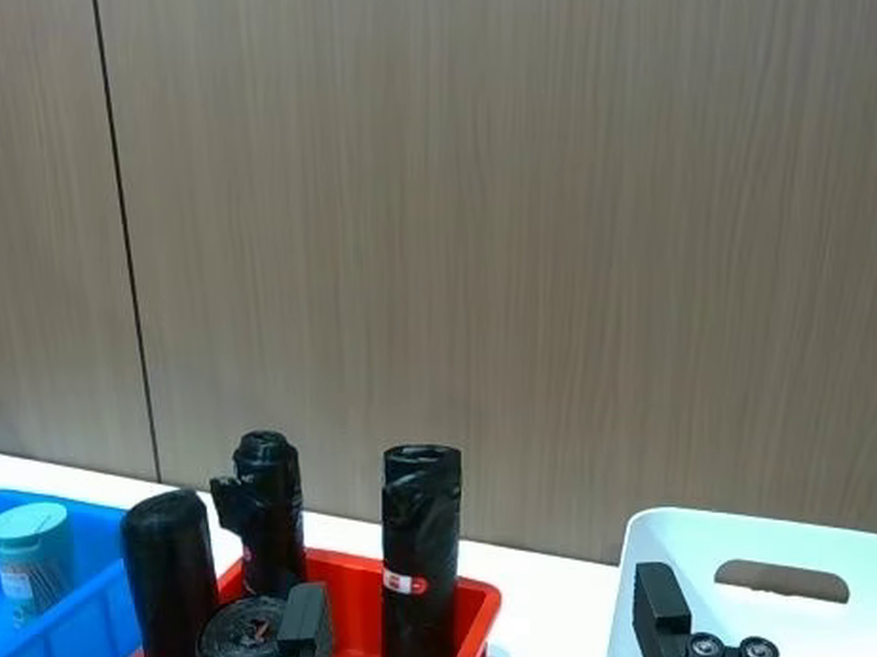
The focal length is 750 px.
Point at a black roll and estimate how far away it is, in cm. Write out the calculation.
Pixel: (420, 494)
Endpoints: (384, 581), (454, 581)
Span in the image = 454 − 384 = 70 px
Real span ≈ 4.1 cm
Distance = focal length × real span ÷ span in the image = 750 × 4.1 ÷ 70 = 43.9 cm
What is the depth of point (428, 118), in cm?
55.1
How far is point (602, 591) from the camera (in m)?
0.58
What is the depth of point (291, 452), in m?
0.45
